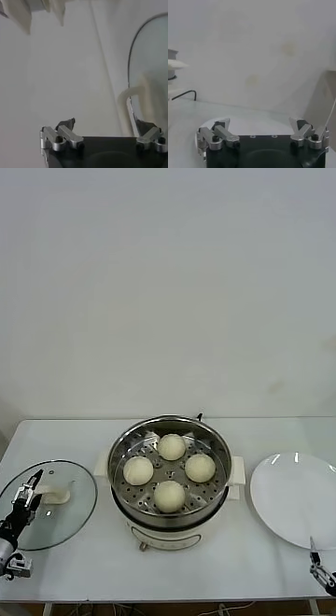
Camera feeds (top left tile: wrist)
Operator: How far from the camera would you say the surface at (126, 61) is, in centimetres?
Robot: 35.2 centimetres
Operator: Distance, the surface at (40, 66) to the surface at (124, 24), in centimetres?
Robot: 36.6 centimetres
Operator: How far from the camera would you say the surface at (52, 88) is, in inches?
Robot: 22.6 inches
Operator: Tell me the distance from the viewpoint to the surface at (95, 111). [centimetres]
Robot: 56.4 centimetres
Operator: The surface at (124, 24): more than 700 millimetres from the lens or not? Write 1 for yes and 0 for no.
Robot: 0
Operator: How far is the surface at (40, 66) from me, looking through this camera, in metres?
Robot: 0.582 metres
